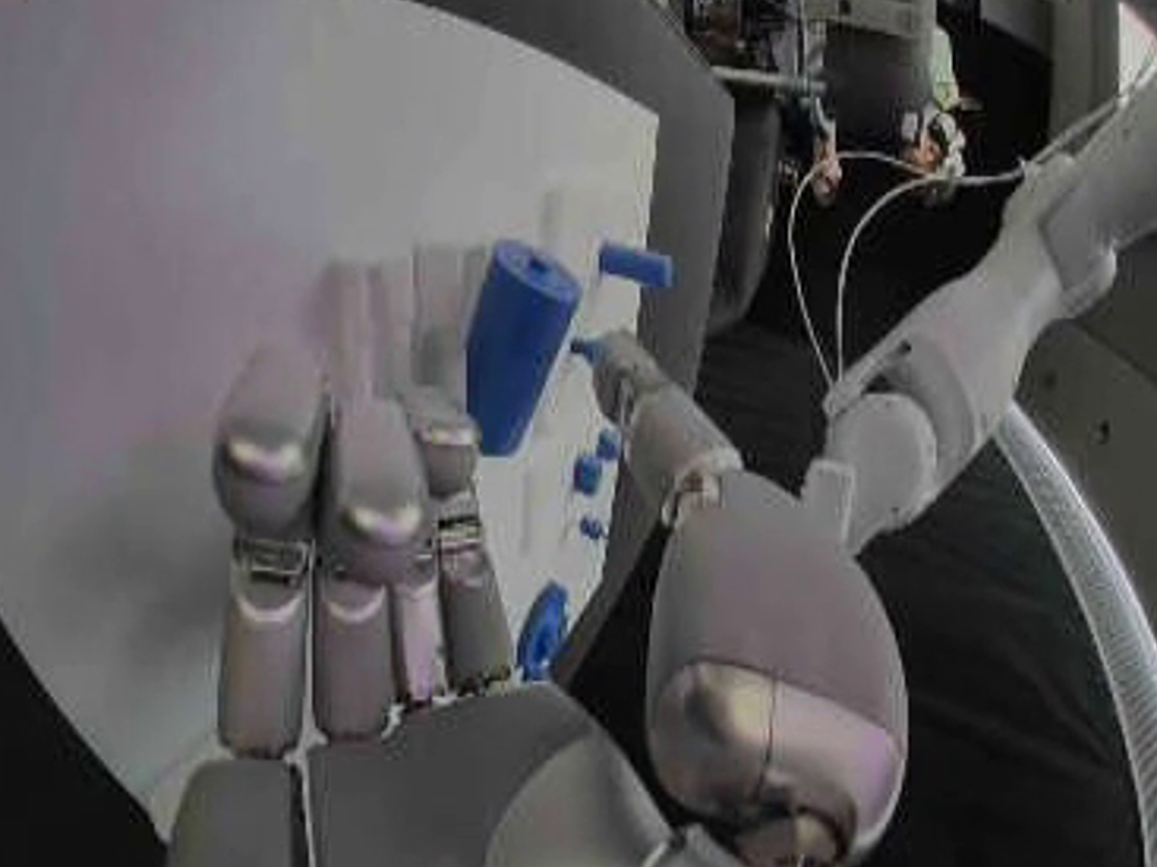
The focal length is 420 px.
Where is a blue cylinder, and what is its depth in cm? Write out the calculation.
Pixel: (524, 345)
Edge pixels: (468, 338), (552, 364)
Size in the image = √((552 − 468)² + (364 − 338)²) = 88 px
True size ≈ 3.1 cm
Depth = focal length × true size / size in the image = 420 × 3.1 / 88 = 14.8 cm
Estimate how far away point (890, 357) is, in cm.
27.3
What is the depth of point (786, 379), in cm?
194.3
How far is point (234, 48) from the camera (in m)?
0.070
